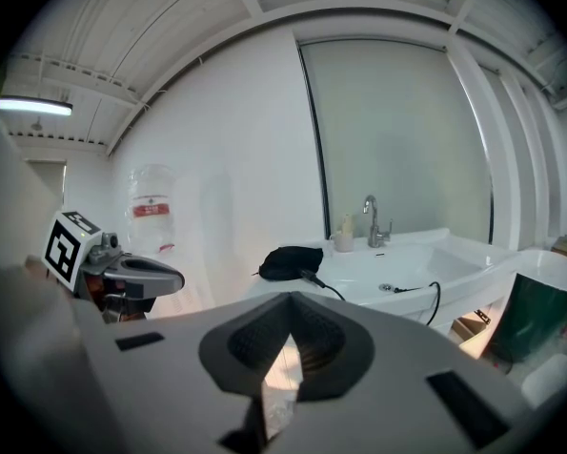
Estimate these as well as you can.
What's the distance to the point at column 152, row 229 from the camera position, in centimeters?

About 59.5 cm from the camera.

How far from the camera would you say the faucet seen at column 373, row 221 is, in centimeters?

About 62.5 cm.

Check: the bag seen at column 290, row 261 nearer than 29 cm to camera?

No

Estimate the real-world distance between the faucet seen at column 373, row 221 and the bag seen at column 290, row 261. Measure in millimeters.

About 456 mm apart.

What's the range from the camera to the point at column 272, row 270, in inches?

Maybe 18.7 in.

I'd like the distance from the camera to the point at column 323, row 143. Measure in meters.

Approximately 0.811 m.

